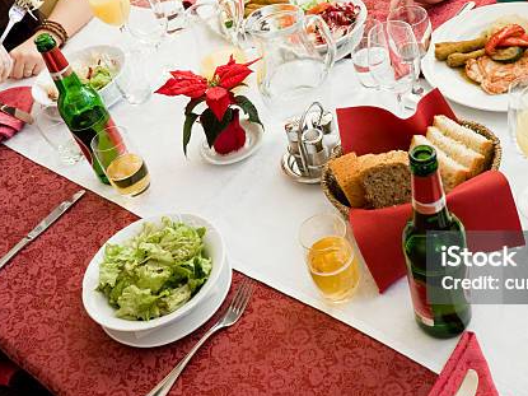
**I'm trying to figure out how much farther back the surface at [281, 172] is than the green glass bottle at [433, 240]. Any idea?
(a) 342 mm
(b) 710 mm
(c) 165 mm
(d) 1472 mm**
a

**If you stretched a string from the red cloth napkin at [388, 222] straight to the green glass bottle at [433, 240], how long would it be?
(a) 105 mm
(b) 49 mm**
a

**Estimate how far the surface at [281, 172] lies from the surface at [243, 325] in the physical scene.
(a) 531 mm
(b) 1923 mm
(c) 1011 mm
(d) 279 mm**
d

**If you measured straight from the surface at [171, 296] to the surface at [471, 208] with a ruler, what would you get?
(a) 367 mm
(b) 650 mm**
a

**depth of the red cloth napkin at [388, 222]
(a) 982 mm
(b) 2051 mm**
a

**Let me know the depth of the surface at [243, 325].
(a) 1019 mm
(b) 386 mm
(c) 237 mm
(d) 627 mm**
a

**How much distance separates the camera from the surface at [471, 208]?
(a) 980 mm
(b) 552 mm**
a

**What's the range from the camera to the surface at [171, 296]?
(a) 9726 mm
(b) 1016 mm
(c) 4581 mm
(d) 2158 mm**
b

